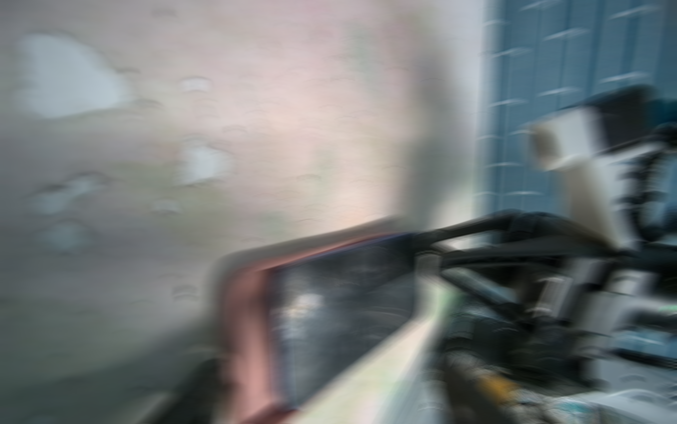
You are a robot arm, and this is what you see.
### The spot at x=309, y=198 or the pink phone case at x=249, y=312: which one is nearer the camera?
pink phone case at x=249, y=312

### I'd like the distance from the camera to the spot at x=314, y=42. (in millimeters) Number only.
122

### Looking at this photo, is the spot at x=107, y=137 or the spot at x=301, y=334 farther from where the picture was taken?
spot at x=301, y=334

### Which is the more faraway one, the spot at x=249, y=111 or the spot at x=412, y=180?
spot at x=412, y=180

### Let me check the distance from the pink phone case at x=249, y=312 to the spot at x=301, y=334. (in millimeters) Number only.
29

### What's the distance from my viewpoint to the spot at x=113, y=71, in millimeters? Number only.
67

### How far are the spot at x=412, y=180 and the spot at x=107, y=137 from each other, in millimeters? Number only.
216

